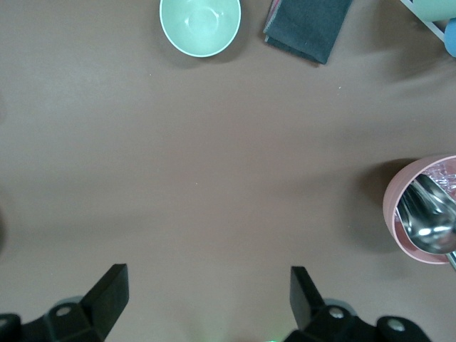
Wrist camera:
What's the left-right separation from the fingertips to the pink bowl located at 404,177 in millimeters? Return JSON. Use signs: + is right.
Answer: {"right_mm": 313}
From the wrist camera's point of view, how high or low is the pink bowl relative to the gripper's aim in millimeters? Return JSON. Positive means up.
Answer: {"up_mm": 14}
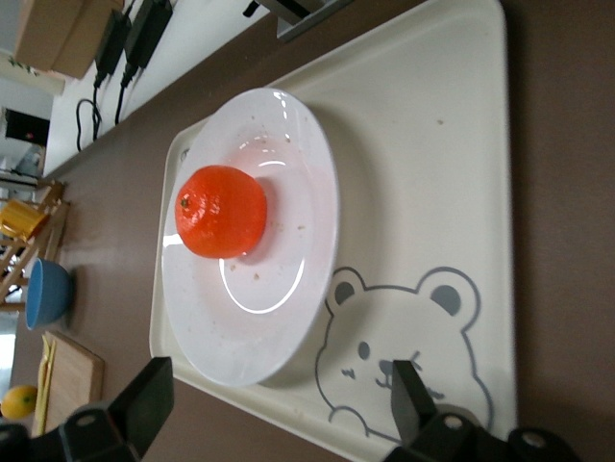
What's the left-right separation from the fingertips to the orange located at 221,202 in millimeters? Return JSON. Count right as positive.
Answer: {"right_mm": -52}
From the wrist camera's point of view, how high or low is the orange located at 221,202 relative to the gripper's aim in millimeters? Return JSON. Count up as positive.
Answer: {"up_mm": 69}
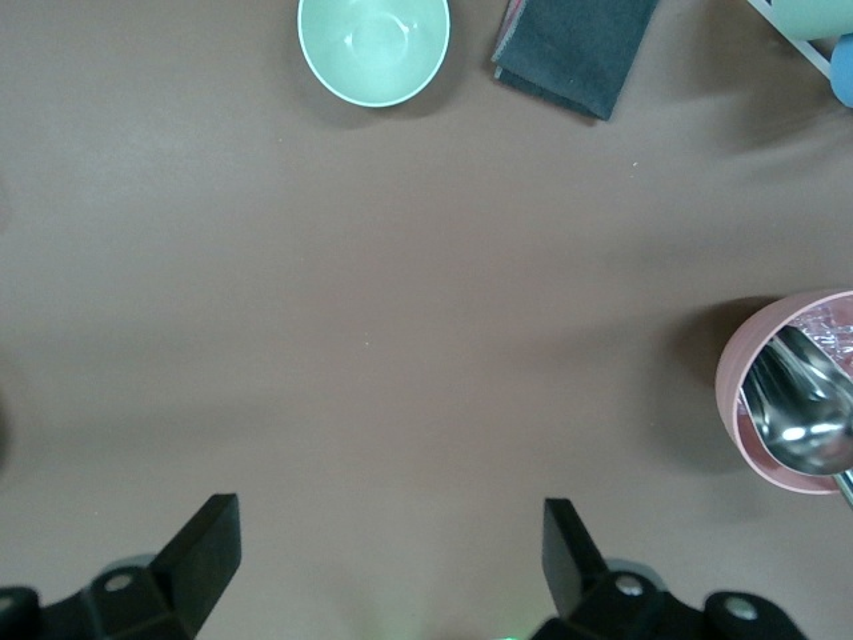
What's the left-right separation from the fingertips to the pink bowl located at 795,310 in millimeters? Return JSON. Positive means right.
Answer: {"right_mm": 328}
From the wrist camera's point of view, how high or low is the pink bowl relative to the gripper's aim in millimeters? Return JSON. Use signs: + is up.
Answer: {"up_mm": 38}
